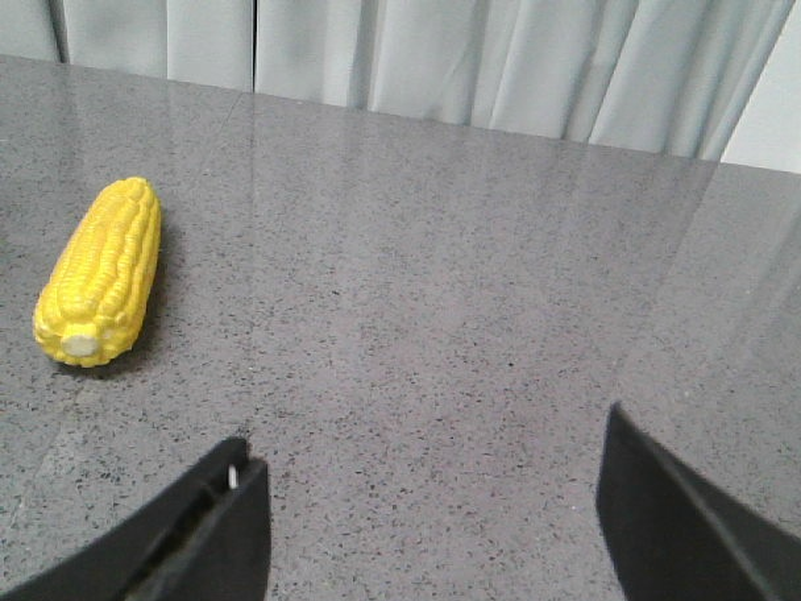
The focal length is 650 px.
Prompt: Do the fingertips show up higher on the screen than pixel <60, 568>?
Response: Yes.

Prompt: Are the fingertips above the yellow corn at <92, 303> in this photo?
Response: No.

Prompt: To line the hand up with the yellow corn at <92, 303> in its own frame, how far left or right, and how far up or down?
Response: It's 164 millimeters to the left and 43 millimeters down.

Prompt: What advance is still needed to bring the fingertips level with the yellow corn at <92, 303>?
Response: Estimated 201 millimeters.

